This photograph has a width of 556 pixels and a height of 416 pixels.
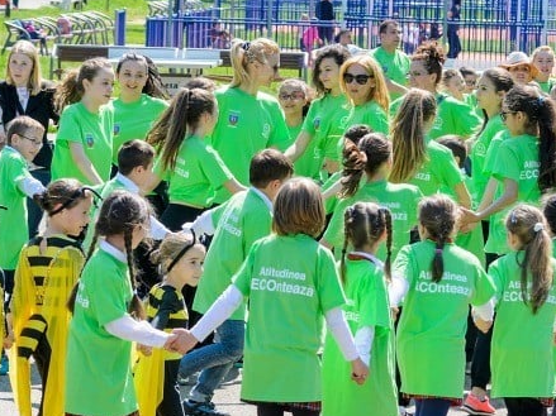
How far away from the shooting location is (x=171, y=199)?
10076 millimetres

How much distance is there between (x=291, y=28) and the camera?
33.1 metres

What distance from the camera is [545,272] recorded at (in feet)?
25.6

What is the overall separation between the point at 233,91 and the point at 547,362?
3513 millimetres

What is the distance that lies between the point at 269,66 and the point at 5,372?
8.15ft

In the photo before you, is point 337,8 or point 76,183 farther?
point 337,8

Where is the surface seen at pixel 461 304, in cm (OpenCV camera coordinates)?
(81, 42, 752)

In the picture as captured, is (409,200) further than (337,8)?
No

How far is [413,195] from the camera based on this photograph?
8835 millimetres

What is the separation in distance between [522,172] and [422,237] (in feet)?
6.08

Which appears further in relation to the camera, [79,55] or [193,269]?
[79,55]

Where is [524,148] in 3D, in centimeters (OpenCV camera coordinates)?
(135, -32, 930)

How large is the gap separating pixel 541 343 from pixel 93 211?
263 centimetres

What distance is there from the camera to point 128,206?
22.8 feet

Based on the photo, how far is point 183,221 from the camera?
1007 centimetres

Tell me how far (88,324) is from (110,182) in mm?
2476

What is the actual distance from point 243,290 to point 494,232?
9.39 feet

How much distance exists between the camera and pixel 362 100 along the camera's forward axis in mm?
10240

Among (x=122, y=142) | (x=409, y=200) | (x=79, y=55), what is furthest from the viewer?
(x=79, y=55)

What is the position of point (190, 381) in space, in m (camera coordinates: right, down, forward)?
(-0.52, 1.03, 10.17)

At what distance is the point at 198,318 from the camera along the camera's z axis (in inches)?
374

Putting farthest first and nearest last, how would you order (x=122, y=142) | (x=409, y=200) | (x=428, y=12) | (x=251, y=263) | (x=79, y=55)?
(x=428, y=12)
(x=79, y=55)
(x=122, y=142)
(x=409, y=200)
(x=251, y=263)

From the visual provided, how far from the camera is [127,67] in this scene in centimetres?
1108
